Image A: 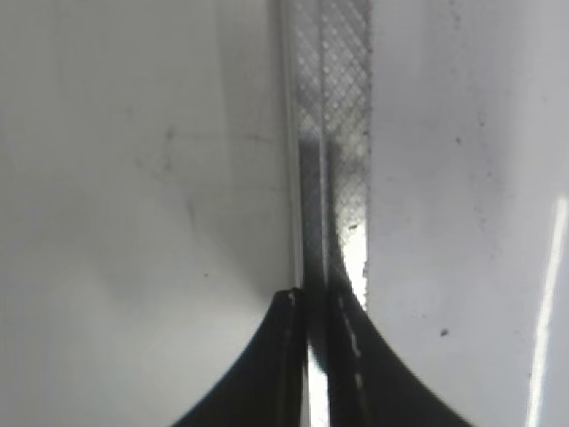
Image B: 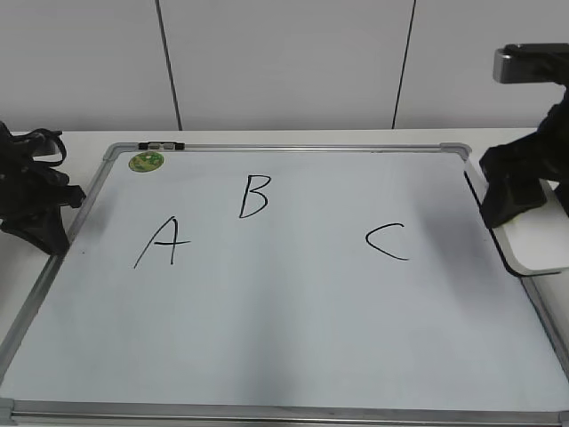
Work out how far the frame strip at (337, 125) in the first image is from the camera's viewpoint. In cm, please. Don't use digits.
ten centimetres
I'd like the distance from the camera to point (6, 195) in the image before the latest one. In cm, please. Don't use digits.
eleven centimetres
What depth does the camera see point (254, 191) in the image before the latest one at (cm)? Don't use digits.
eleven centimetres
